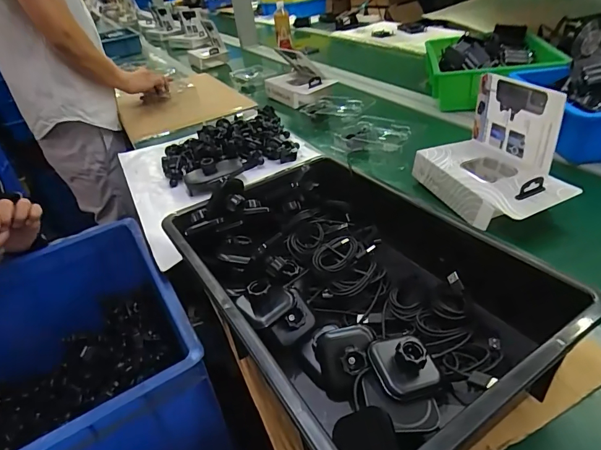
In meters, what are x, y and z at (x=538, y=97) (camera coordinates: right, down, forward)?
(0.339, -0.181, 0.572)

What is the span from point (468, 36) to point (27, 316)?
129.6cm

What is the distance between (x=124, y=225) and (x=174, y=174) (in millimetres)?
139

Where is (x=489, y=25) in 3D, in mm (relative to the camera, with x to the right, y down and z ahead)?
(581, -615, 1234)

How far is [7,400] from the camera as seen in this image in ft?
2.482

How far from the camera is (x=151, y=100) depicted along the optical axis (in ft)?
4.391

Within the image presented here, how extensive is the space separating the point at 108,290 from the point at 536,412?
2.488ft

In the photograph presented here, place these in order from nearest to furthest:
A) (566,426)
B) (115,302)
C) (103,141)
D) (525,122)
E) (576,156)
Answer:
(566,426)
(525,122)
(576,156)
(115,302)
(103,141)

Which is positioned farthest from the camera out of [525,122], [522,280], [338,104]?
[338,104]

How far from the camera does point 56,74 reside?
1081 mm

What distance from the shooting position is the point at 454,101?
949 mm

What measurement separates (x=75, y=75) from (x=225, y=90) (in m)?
0.459

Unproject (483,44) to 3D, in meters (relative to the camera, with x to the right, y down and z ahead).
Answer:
(0.505, -0.497, 1.107)

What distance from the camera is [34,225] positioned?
698mm

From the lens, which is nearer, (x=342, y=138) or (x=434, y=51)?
(x=342, y=138)

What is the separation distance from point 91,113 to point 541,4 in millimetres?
1314

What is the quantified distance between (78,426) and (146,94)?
44.43 inches

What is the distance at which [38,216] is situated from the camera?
68.8 cm

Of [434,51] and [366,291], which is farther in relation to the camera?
[434,51]

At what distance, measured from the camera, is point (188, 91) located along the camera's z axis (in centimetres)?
130.6

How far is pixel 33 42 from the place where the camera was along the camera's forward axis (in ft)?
3.404

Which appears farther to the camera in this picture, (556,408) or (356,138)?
(356,138)

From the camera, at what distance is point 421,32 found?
175.4 cm
